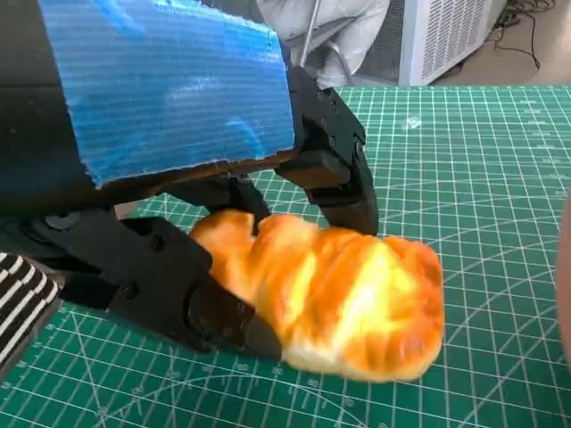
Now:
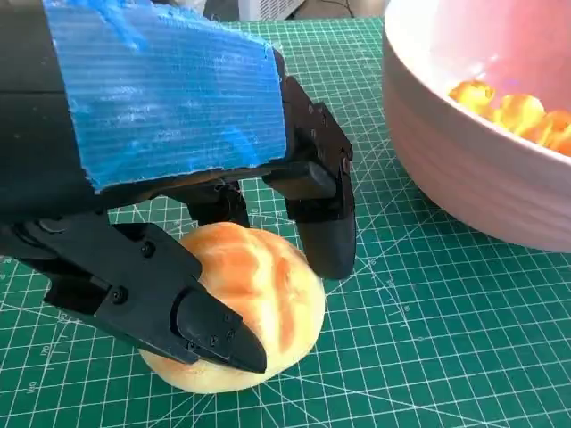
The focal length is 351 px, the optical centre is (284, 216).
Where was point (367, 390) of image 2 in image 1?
out of view
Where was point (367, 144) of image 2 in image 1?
[527, 302]
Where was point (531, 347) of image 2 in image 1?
out of view
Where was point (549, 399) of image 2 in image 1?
out of view
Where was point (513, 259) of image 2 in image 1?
out of view
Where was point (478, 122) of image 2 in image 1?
out of view
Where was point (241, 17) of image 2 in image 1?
[401, 67]
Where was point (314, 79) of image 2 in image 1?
[457, 173]
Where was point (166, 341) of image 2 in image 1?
on the gripper
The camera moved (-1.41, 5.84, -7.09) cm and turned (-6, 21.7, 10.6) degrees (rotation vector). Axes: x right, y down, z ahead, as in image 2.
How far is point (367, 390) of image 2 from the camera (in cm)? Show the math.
Match in image 1: out of view, so can't triangulate
Depth by eye ≈ 15.6 cm
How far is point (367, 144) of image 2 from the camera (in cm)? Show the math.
Match in image 1: (527, 302)
Lens distortion: small
Without the rotation = (527, 302) rotated by (6, -21.7, -10.6) degrees = (370, 226)
Disparity in y = 226 − 144 = 82 px
Pixels from centre = 226 − 216 = 10 px
Depth = (focal length × move down − pixels from centre × move ahead) / disparity = (351 × 5.84 − 10 × (-7.09)) / 82 = (2049.84 − (-70.9)) / 82 = 2120.74 / 82 = 25.9 cm
